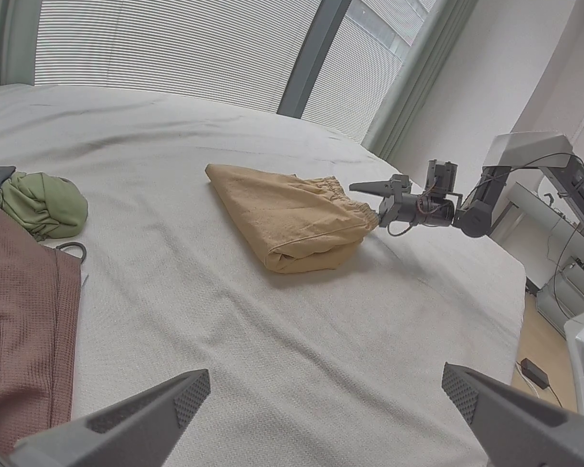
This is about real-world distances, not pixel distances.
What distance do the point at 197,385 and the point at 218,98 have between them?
1.444 meters

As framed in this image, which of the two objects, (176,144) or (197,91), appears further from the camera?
(197,91)

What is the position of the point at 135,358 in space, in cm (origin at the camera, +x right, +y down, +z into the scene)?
(-13.9, 10.6, 18.3)

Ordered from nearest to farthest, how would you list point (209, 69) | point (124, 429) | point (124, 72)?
point (124, 429)
point (124, 72)
point (209, 69)

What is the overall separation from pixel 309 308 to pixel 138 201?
29.4cm

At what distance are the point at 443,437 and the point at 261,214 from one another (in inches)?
14.34

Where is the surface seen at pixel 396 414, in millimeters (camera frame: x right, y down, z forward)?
(107, 192, 208)

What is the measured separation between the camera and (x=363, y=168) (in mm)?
984

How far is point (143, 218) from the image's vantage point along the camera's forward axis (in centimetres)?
32.4

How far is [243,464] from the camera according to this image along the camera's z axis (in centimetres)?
14.2

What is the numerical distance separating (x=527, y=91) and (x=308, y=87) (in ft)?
5.499

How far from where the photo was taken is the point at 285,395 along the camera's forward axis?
202mm

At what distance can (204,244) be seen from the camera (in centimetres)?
32.9

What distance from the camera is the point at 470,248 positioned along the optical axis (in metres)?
0.719

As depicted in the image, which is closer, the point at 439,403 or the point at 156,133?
the point at 439,403

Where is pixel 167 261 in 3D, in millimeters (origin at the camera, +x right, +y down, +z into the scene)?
(-150, 32, 285)

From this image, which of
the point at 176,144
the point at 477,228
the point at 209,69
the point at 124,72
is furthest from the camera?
the point at 209,69

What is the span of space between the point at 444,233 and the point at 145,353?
2.706ft

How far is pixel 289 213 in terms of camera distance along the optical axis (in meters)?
0.374

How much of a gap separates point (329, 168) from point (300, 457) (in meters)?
0.756

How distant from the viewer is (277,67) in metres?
1.318

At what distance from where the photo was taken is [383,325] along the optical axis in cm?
31.6

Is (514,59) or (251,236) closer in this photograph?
(251,236)
